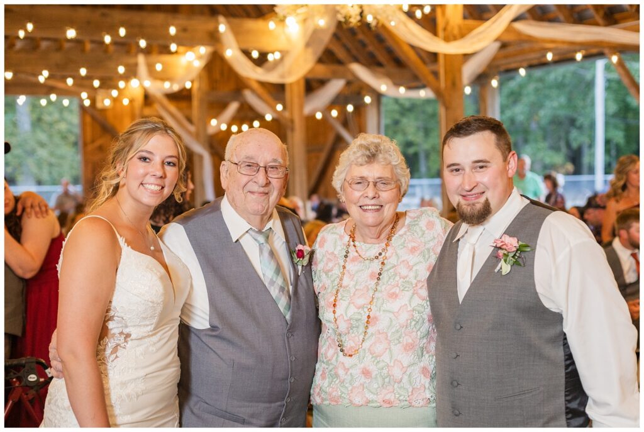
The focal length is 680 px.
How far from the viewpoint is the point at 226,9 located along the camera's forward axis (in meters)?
14.3

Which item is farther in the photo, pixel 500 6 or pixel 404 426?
pixel 500 6

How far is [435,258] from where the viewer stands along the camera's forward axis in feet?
8.02

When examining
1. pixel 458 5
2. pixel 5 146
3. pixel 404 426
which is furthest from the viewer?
pixel 458 5

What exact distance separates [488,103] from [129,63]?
19.5 feet

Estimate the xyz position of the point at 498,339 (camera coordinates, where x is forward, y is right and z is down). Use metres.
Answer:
(2.00, 0.51, 0.36)

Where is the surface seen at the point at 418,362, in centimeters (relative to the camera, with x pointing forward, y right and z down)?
(235, 33, 50)

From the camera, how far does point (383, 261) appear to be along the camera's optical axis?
2463 mm

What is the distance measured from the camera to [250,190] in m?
2.46

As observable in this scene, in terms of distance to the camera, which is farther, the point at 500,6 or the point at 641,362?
the point at 500,6

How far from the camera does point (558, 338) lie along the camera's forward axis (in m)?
1.98

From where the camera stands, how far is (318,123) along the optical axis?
15.5 metres

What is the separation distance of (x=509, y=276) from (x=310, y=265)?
33.9 inches

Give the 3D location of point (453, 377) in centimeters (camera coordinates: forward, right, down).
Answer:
(209, 40, 49)

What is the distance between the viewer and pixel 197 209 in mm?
2625

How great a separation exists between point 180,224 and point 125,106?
44.7 feet

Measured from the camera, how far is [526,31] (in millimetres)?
6977

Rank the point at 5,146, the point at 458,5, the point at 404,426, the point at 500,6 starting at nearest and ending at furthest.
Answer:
the point at 404,426
the point at 5,146
the point at 458,5
the point at 500,6

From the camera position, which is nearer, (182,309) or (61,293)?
(61,293)

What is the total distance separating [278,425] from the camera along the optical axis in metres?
2.38

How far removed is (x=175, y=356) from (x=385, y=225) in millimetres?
869

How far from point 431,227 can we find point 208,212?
820 mm

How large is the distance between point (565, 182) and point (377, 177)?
1696 cm
